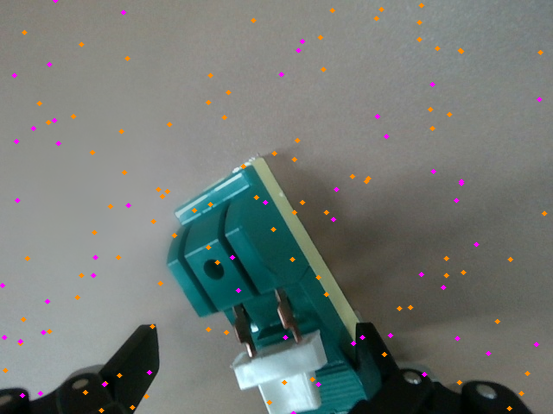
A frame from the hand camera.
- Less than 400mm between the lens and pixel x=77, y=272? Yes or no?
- Yes
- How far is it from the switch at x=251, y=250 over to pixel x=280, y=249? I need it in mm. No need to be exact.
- Roughly 16mm
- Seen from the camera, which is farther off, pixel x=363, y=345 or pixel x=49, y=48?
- Pixel x=49, y=48
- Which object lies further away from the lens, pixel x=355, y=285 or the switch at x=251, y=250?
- Pixel x=355, y=285
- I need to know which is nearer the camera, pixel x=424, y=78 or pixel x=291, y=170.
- Pixel x=424, y=78
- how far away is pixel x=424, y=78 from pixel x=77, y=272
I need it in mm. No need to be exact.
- Roughly 231mm
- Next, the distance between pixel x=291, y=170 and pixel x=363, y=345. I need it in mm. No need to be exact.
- Roughly 81mm
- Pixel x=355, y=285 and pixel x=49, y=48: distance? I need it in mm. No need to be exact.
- Roughly 203mm
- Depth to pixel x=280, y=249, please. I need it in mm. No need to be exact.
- Roughly 132mm
